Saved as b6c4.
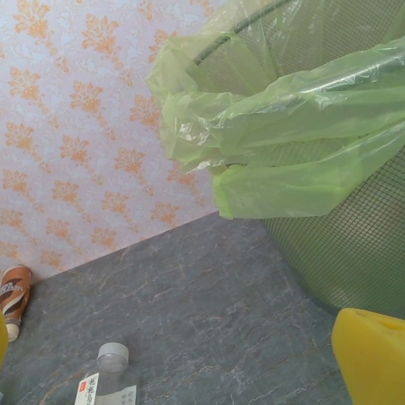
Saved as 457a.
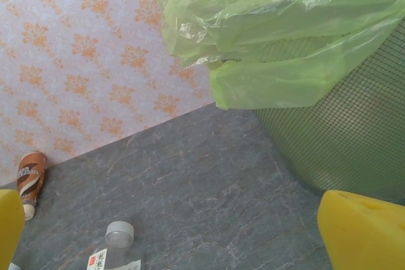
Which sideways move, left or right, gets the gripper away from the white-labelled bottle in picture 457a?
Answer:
right
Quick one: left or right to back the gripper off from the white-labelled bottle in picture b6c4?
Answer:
right
